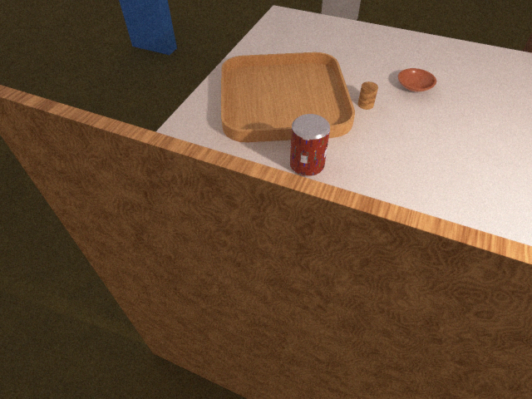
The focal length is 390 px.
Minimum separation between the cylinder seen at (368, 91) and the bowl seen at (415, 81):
3.4 inches
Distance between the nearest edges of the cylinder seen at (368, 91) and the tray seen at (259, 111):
1.0 inches
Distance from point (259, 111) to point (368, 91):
10.3 inches
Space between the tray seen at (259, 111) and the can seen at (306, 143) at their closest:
1.8 inches
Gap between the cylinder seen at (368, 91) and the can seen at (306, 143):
8.1 inches
